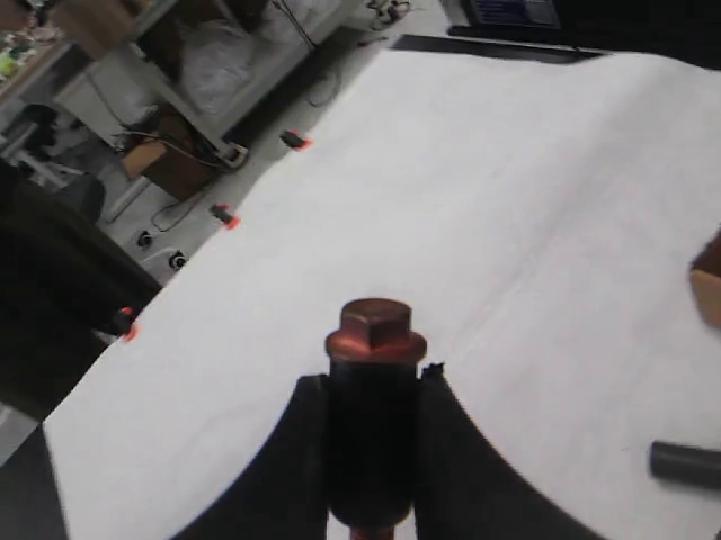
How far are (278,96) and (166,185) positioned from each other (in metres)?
0.741

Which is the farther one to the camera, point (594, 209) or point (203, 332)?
point (203, 332)

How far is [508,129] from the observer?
1.648 feet

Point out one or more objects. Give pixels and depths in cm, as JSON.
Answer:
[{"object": "black sleeve", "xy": [368, 440], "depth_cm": 10.3}, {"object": "sleeved bolt", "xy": [374, 333], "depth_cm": 10.1}]

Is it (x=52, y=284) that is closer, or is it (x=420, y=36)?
(x=420, y=36)

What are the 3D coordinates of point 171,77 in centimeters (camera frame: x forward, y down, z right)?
(287.8, -87.6, -100.0)

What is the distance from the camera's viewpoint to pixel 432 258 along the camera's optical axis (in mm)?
459

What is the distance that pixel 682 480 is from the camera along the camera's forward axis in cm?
26.3

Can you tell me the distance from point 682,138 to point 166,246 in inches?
98.49

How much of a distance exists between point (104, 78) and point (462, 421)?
3.087 meters

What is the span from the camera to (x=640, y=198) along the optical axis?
38.5 centimetres

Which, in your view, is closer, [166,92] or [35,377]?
[35,377]

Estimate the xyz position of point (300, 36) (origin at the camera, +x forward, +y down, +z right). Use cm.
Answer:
(273.5, -103.4, -32.1)

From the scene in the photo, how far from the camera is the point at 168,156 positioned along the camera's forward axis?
2.590 meters

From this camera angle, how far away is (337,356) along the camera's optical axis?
10.4 centimetres

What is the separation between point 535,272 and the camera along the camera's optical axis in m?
0.395

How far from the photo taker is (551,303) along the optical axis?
14.72 inches

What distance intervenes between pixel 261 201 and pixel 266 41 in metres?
2.498
